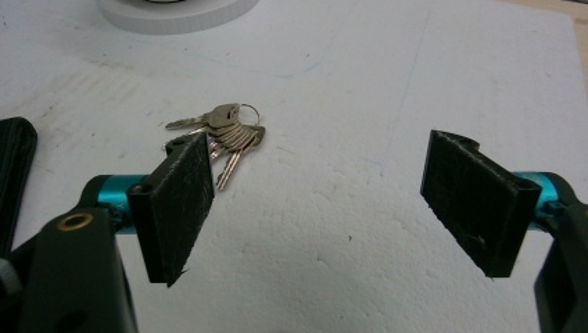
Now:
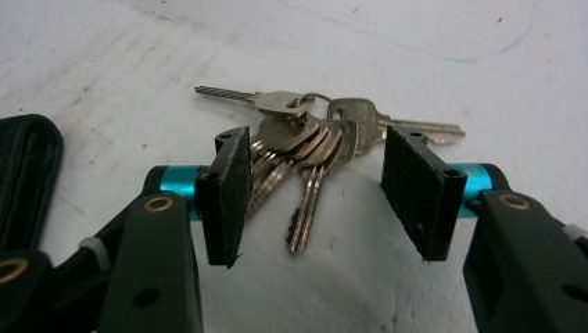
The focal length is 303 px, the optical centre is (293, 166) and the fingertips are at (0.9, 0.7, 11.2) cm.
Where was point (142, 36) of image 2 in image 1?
[89, 75]
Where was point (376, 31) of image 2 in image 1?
[239, 64]
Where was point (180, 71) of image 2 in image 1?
[116, 93]
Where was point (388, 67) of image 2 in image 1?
[244, 83]
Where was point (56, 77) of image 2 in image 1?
[28, 102]
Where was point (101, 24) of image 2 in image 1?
[60, 70]
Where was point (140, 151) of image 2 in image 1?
[91, 138]
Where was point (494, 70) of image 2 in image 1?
[300, 80]
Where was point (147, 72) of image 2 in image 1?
[94, 95]
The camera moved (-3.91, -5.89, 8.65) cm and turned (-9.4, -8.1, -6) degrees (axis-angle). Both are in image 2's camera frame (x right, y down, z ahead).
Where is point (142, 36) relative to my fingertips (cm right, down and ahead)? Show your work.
In image 1: (89, 75)
Lens distortion: small
Corrected for the turn = (89, 75) rotated by (9.4, 8.1, 6) degrees = (148, 8)
Shift in y = 8 - 36 = -28 px
Pixels from centre = 8 - 166 = -158 px
Depth = (focal length * move down - pixels from centre * move ahead) / shift = (303 * (-5.89) - (-158) * 8.65) / (-28) = (-1784.67 - (-1366.7)) / (-28) = -417.97 / (-28) = 14.9 cm
Right of the camera = (x - centre x) * depth / focal length = (142 - 293) * 14.9 / 303 = -7.4 cm
Down from the camera = (y - centre y) * depth / focal length = (36 - 166) * 14.9 / 303 = -6.4 cm
Offset = (right, down, depth) - fingertips = (-7.4, -6.4, 14.9) - (0.9, 0.7, 11.2) = (-8.3, -7.1, 3.7) cm
Is that point where the fingertips would close? no
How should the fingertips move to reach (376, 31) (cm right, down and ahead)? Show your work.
In image 1: (239, 64)
Lens distortion: small
Corrected for the turn = (239, 64) rotated by (9.4, 8.1, 6) degrees = (294, 3)
Shift in x = 294 - 376 = -82 px
Pixels from centre = 294 - 293 = 1 px
Depth = (focal length * move right - pixels from centre * move ahead) / shift = (303 * (-3.91) - 1 * 8.65) / (-82) = (-1184.73 - 8.65) / (-82) = -1193.38 / (-82) = 14.6 cm
Right of the camera = (x - centre x) * depth / focal length = (376 - 293) * 14.6 / 303 = 4.0 cm
Down from the camera = (y - centre y) * depth / focal length = (31 - 166) * 14.6 / 303 = -6.5 cm
Offset = (right, down, depth) - fingertips = (4.0, -6.5, 14.6) - (0.9, 0.7, 11.2) = (3.1, -7.2, 3.4) cm
Is that point where the fingertips would close? no
